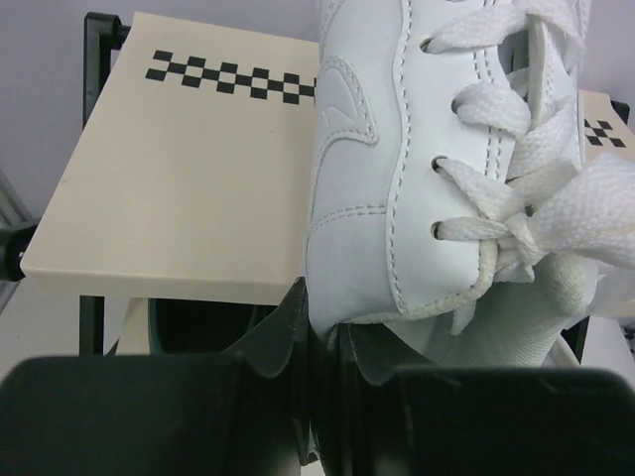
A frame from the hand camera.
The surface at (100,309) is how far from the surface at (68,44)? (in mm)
294
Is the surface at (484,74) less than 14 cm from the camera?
Yes.
